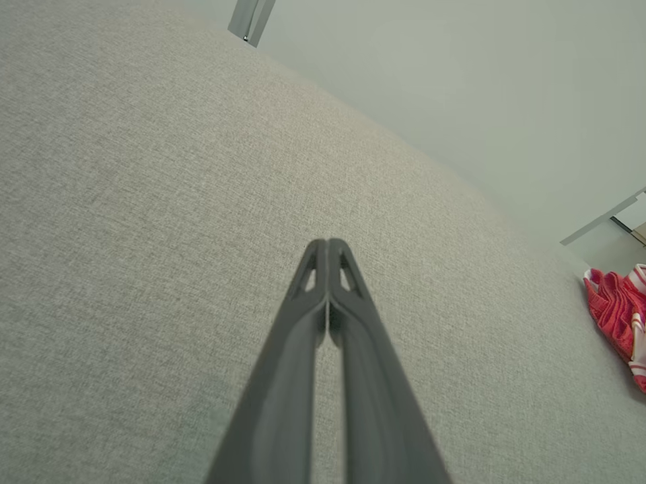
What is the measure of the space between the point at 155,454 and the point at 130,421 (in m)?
0.017

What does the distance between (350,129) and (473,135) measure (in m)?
0.458

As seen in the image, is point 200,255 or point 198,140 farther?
point 198,140

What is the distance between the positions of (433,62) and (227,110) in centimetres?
52.0

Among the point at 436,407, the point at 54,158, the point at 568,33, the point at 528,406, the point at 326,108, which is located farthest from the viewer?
the point at 568,33

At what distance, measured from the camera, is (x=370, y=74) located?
64.4cm

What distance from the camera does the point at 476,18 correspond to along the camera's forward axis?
0.558m

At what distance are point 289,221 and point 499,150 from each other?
0.660 m

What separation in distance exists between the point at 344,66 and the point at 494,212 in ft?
1.362

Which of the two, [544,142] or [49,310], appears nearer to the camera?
[49,310]

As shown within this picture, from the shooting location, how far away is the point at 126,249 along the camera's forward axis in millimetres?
157

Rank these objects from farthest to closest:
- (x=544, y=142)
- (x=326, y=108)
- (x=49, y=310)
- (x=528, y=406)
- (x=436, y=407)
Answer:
(x=544, y=142), (x=326, y=108), (x=528, y=406), (x=436, y=407), (x=49, y=310)

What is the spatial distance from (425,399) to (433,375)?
0.057 feet

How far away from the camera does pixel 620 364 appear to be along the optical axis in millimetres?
359

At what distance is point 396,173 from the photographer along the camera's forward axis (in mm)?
339

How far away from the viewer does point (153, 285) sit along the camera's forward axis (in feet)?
0.511

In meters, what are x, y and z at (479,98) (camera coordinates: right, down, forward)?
(0.311, -0.286, 0.643)

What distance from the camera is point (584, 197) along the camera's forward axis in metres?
0.744

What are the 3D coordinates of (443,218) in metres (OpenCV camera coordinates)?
(0.121, -0.024, 0.331)

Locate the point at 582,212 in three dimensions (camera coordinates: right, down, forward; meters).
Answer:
(0.611, -0.071, 0.768)

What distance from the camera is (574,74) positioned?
1.931ft

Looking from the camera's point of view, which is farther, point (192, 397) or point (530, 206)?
point (530, 206)

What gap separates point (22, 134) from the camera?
0.523 feet
